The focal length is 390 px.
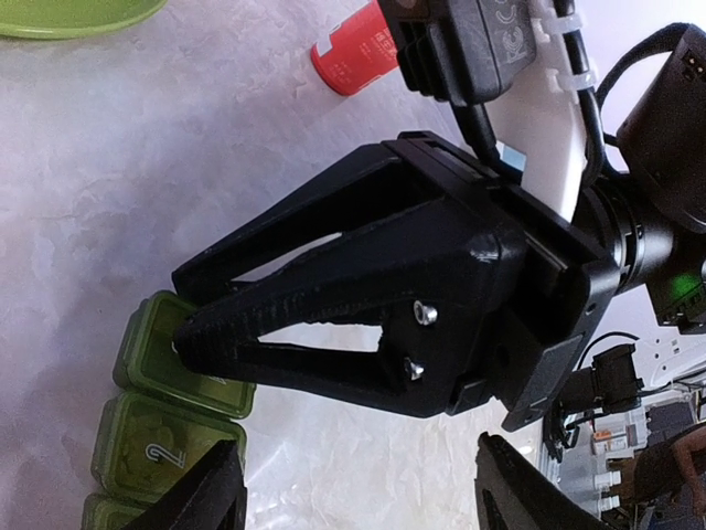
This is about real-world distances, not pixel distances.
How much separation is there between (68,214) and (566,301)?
0.478 ft

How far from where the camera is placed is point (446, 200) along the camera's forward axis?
94 millimetres

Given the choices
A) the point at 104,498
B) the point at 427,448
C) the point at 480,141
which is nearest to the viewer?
the point at 104,498

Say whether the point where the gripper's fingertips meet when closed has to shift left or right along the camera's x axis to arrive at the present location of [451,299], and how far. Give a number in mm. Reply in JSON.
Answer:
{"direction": "right", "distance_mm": 21}

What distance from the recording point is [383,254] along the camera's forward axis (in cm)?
8.4

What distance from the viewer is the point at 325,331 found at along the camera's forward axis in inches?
7.22

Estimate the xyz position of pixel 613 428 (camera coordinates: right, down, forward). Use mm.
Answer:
(586, 368, 691)

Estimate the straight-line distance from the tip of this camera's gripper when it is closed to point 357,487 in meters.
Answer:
0.086

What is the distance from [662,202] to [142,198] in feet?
0.631

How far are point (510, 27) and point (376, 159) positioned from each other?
0.059m

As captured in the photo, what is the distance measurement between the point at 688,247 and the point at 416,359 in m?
0.140

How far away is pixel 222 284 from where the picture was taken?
113 mm

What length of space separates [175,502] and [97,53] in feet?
0.551

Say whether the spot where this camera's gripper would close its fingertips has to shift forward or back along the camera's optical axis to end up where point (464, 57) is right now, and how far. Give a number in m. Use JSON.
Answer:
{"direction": "back", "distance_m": 0.024}

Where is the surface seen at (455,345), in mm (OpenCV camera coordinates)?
(26, 20, 97)

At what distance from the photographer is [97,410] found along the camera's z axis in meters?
0.093

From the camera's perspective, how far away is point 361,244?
3.46 inches

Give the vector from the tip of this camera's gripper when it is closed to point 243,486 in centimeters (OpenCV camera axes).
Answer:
(-3.3, 1.2, 0.2)

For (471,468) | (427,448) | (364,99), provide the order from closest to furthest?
1. (427,448)
2. (471,468)
3. (364,99)

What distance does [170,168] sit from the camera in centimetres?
14.2

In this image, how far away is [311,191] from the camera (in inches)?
4.47

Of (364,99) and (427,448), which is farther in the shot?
(364,99)

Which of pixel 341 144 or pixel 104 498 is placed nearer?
pixel 104 498

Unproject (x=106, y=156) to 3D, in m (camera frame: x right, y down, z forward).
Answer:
(-0.091, -0.040, 0.120)

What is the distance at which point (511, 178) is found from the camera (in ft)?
0.354

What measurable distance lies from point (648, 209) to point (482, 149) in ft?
0.278
